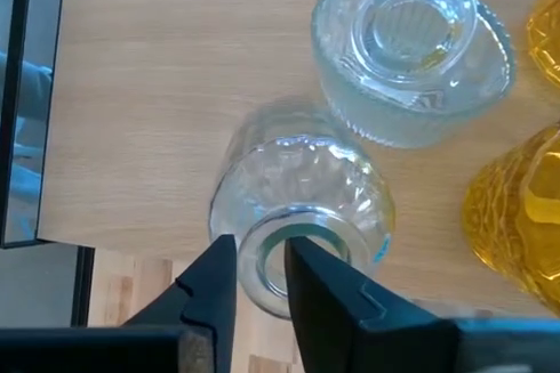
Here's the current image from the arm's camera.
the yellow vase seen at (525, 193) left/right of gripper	right
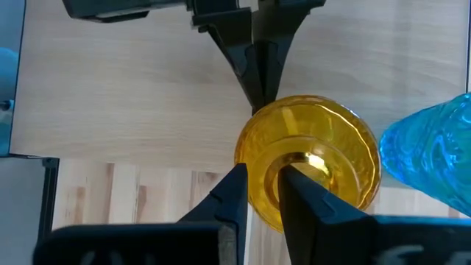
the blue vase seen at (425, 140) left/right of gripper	right
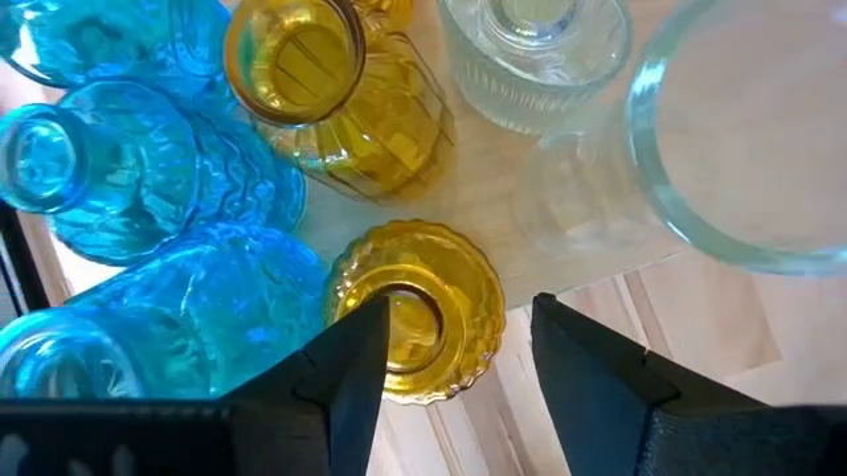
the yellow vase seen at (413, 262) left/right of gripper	left
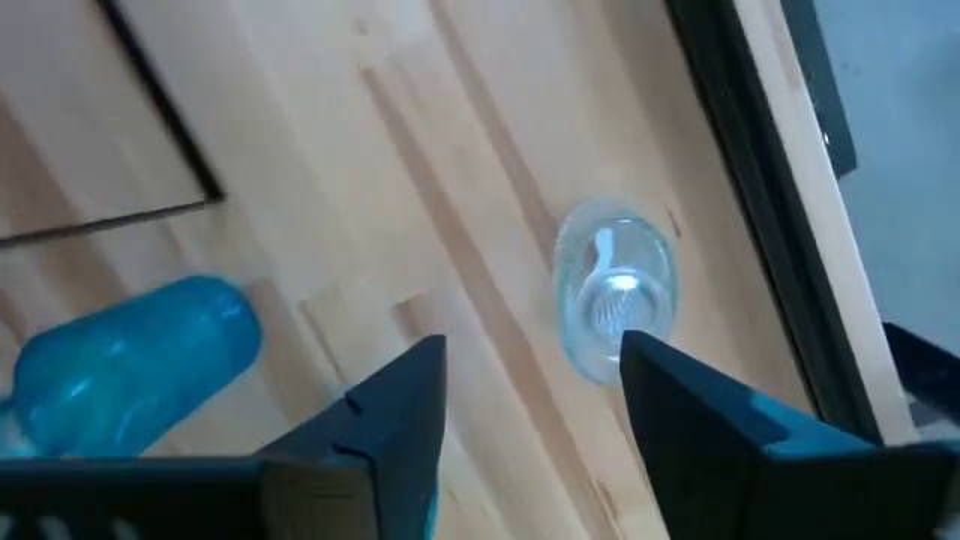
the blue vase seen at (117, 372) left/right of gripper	left
